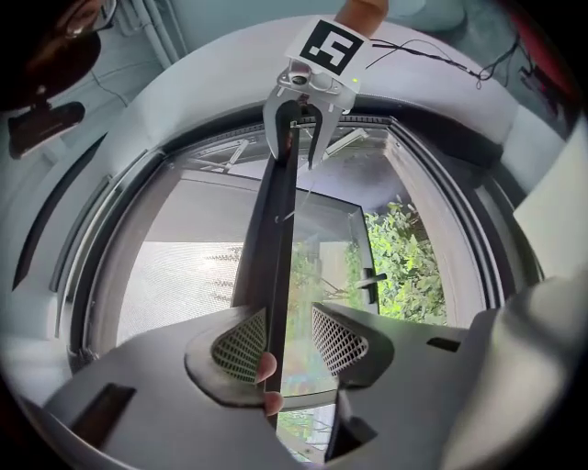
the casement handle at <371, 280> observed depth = 13.6 in.
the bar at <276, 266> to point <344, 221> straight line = 20.1 in.
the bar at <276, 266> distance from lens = 4.9 in.
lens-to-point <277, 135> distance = 6.8 in.
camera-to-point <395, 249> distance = 18.5 in.
